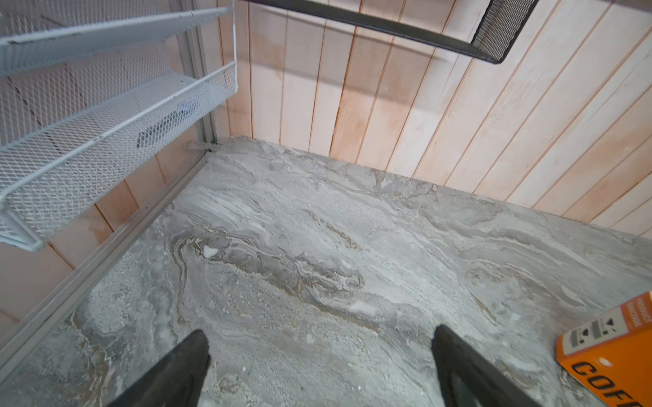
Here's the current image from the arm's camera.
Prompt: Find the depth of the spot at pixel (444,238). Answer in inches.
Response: 16.8 in

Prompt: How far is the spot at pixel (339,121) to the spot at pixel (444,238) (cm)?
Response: 30.5 cm

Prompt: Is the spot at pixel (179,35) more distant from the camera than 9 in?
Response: Yes

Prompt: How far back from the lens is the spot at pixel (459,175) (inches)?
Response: 20.6 in

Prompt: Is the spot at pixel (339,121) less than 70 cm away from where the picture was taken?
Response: Yes

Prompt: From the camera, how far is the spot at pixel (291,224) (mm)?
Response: 389 mm

